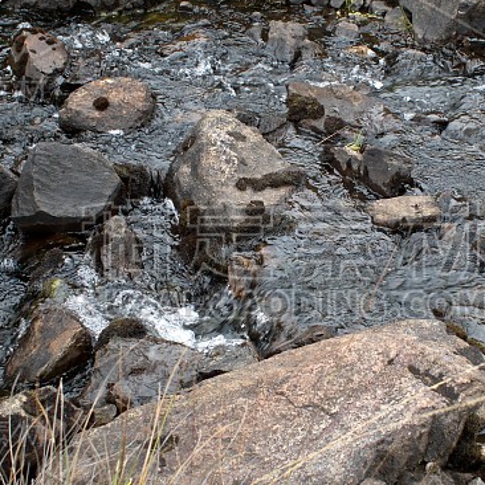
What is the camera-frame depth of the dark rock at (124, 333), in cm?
481.2
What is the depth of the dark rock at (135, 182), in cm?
602.0
